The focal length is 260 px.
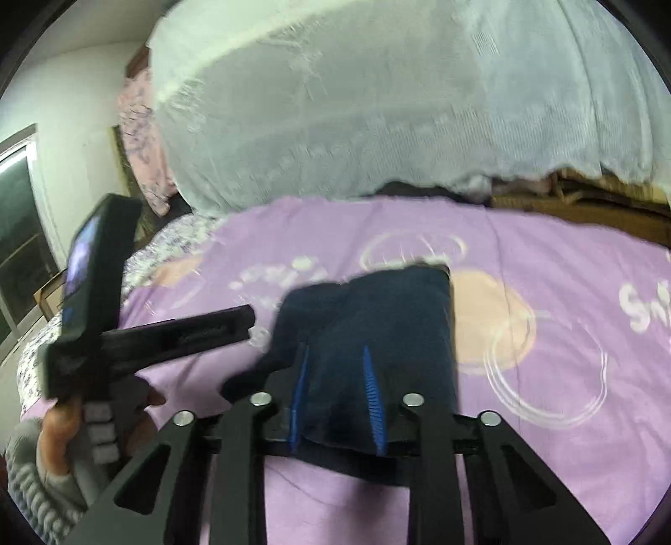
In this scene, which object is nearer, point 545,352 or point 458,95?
point 545,352

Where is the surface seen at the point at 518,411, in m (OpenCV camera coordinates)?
(0.143, 0.106, 0.142)

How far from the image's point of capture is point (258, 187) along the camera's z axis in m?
0.778

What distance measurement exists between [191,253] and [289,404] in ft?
2.195

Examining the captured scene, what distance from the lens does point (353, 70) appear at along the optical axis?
0.498 meters

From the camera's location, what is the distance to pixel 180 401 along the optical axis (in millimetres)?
196

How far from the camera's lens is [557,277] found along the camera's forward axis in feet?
0.797

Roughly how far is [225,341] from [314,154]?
639mm

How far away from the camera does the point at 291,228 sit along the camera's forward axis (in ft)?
1.751

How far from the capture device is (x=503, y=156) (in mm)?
444

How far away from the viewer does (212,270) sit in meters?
0.472

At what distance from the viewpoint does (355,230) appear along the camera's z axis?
46.7 centimetres

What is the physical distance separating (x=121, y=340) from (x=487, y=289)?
342 millimetres

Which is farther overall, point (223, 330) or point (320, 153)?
point (320, 153)

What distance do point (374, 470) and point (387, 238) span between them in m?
0.360

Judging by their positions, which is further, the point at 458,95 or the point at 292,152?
the point at 292,152

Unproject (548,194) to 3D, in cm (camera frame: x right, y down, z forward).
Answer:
(52.0, -20.0, 45.0)
